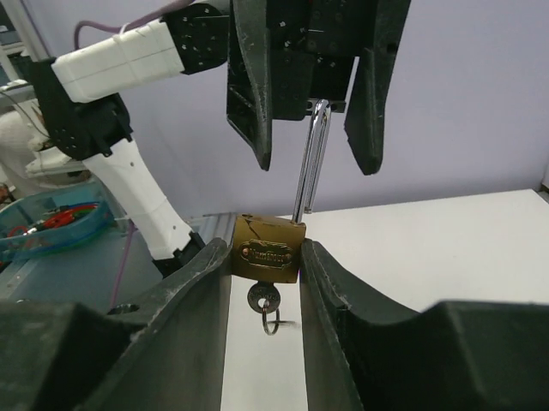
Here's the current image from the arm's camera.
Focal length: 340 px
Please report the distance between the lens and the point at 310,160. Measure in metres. 0.146 m.
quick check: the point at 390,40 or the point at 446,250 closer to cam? The point at 390,40.
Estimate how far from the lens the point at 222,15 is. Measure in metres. 0.307 m.
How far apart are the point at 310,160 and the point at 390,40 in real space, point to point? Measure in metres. 0.116 m.
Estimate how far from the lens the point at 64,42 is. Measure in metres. 0.677 m.
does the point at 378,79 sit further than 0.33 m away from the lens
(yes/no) No.
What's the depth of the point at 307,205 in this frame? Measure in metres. 0.153 m.
